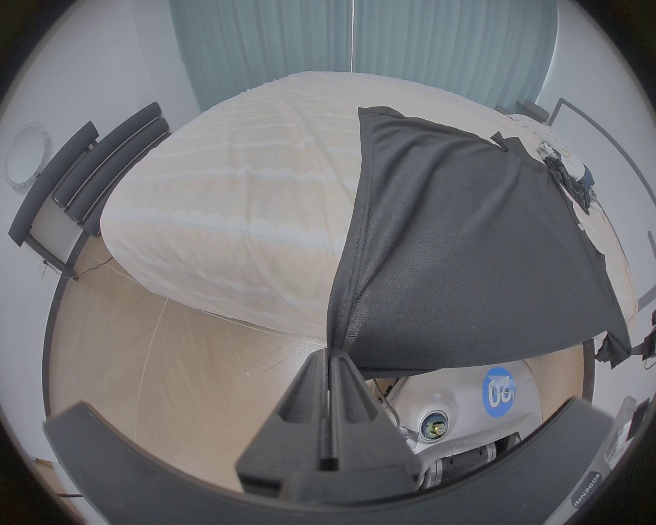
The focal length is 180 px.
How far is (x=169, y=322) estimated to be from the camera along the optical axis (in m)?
0.522

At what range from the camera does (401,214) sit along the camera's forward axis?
0.147 metres

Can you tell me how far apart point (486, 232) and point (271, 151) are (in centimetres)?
27.5

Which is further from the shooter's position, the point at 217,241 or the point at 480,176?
the point at 480,176

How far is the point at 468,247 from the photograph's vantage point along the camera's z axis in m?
0.132

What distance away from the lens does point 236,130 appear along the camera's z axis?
273 millimetres

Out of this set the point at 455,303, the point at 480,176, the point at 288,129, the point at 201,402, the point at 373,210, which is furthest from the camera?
the point at 201,402

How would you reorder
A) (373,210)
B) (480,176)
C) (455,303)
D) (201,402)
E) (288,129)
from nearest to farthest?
(455,303) → (373,210) → (480,176) → (288,129) → (201,402)

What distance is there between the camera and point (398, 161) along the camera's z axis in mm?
198

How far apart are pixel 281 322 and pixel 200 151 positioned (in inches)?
12.64

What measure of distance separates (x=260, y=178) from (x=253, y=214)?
0.180ft

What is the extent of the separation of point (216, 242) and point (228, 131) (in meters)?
0.278

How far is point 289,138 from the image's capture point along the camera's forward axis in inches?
9.21

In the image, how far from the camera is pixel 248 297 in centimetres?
21.5

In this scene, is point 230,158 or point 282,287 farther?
point 230,158

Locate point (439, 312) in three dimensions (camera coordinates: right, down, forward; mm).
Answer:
(87, 39, 122)

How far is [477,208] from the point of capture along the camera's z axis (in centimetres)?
15.1

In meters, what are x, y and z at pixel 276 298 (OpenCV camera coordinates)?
(-0.057, 0.041, 0.196)

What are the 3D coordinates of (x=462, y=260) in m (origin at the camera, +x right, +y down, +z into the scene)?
(0.114, -0.001, 0.128)

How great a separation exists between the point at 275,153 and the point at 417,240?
0.206 meters

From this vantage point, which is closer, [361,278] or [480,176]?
[361,278]

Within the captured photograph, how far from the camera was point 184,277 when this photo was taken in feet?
0.695

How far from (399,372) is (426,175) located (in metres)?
0.211
